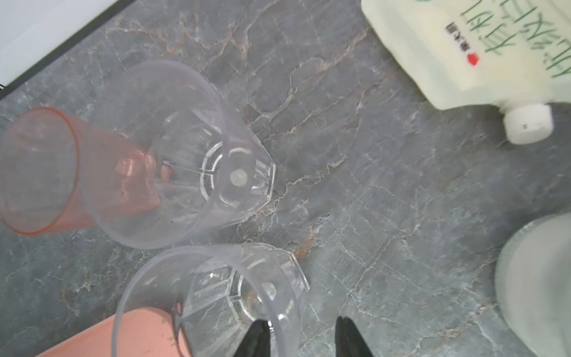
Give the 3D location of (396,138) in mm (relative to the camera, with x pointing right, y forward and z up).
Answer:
(79, 173, 26)

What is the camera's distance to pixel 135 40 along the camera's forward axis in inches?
10.09

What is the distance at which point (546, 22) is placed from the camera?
0.477 feet

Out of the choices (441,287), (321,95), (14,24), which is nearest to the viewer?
(441,287)

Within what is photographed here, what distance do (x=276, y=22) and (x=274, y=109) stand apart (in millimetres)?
70

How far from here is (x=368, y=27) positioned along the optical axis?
0.188 meters

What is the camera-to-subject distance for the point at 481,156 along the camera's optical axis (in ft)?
0.509

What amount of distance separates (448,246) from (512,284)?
0.037m

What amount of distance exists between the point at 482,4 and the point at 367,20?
2.85 inches

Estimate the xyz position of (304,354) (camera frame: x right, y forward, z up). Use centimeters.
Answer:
(1.4, 17.4, -12.0)

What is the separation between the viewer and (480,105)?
0.522 feet

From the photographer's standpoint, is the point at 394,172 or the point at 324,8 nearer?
the point at 394,172

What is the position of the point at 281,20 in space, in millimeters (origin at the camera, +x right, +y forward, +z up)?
(-2, 211, 123)

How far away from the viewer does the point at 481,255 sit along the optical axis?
0.148 metres

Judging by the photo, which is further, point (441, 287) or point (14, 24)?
point (14, 24)

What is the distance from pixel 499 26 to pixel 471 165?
0.274 feet

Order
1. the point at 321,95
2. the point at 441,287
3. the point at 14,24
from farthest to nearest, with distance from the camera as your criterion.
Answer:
1. the point at 14,24
2. the point at 321,95
3. the point at 441,287

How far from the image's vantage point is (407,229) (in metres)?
0.163

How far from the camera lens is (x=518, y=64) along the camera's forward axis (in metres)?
0.146

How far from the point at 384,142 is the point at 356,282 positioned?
0.096m

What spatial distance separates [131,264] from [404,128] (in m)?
0.253

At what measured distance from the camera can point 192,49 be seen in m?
0.235

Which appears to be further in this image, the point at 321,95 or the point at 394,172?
the point at 321,95
